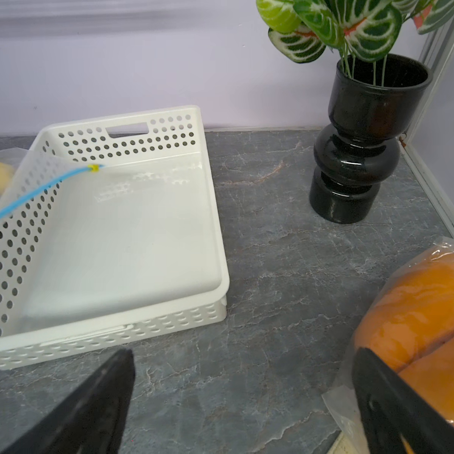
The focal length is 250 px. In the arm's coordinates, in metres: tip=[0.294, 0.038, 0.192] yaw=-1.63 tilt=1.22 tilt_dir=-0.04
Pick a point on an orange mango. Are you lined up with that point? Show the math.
Orange mango: at (439, 295)
Spot straight below the gripper: (252, 430)
Offset right in the picture ~ 0.166 m
Offset up in the picture ~ 0.080 m
Picture right, in the arm's axes = (cos(yaw), sin(yaw)) = (cos(-1.63), sin(-1.63)) = (-0.059, -0.998)
Picture up, in the arm's axes = (-sin(yaw), cos(yaw)) = (0.998, -0.059)
Move = offset right * picture right + offset up * picture up = 0.166 * (-0.059, -0.998) + 0.080 * (0.998, -0.059) = (0.070, -0.170) m
Goal = tip + move = (0.294, 0.038) + (0.070, -0.170) = (0.364, -0.132) m
Length of the move = sqrt(0.070**2 + (-0.170)**2) = 0.184 m
Lined up (within 0.02 m)? 0.184 >= 0.02, so no
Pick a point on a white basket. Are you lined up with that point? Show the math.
White basket: at (101, 267)
Spot straight below the gripper: (252, 430)
Offset right in the picture ~ -0.194 m
Offset up in the picture ~ 0.157 m
Picture right, in the arm's axes = (cos(yaw), sin(yaw)) = (cos(-1.63), sin(-1.63)) = (-0.059, -0.998)
Picture up, in the arm's axes = (-sin(yaw), cos(yaw)) = (0.998, -0.059)
Move = offset right * picture right + offset up * picture up = -0.194 * (-0.059, -0.998) + 0.157 * (0.998, -0.059) = (0.168, 0.184) m
Goal = tip + move = (0.294, 0.038) + (0.168, 0.184) = (0.462, 0.222) m
Length of the move = sqrt(0.168**2 + 0.184**2) = 0.249 m
Lined up (within 0.02 m)? 0.249 >= 0.02, so no
